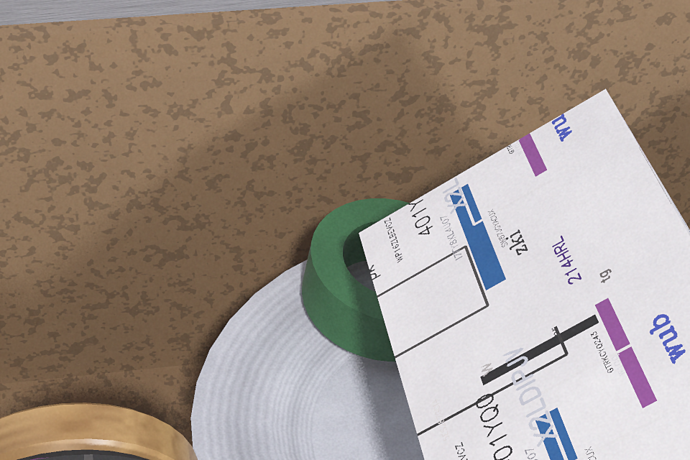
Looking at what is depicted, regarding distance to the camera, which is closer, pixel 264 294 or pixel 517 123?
pixel 264 294

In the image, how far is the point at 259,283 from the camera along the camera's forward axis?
0.527 meters

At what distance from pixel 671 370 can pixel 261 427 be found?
0.149 m

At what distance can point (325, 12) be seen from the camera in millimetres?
445

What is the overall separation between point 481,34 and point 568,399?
18.2 cm

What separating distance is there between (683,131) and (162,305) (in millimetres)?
205

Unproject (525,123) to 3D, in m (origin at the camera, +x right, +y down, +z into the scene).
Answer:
(0.064, -0.038, 0.492)

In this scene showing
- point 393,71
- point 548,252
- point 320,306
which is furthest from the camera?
point 393,71

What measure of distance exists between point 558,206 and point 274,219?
175 millimetres

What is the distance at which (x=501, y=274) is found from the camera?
0.344m

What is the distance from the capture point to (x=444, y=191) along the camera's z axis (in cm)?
37.4

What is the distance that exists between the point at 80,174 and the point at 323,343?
10.5cm

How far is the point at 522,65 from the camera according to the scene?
1.550 feet

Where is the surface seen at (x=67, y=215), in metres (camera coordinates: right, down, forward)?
(-0.097, -0.005, 0.485)

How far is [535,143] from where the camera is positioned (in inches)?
14.43

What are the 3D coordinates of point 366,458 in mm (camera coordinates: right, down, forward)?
(6, 67, 409)

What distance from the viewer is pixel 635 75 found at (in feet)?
1.591

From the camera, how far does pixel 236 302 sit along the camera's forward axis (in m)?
0.533

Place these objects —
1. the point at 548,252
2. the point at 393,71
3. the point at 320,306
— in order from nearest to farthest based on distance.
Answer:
the point at 548,252
the point at 320,306
the point at 393,71

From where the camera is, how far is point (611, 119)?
35.7 cm

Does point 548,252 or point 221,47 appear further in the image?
point 221,47

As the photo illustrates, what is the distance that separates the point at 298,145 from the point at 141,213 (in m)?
0.061

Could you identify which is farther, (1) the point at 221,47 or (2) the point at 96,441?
(1) the point at 221,47
